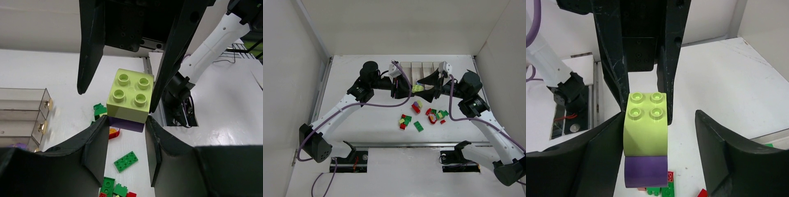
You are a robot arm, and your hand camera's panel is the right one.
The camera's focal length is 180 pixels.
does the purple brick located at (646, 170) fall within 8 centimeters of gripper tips Yes.
